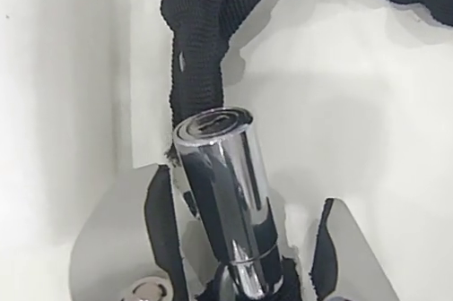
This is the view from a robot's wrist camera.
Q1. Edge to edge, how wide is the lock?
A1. about 1.7 cm

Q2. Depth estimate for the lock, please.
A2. about 9.6 cm

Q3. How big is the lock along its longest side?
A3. about 4.9 cm

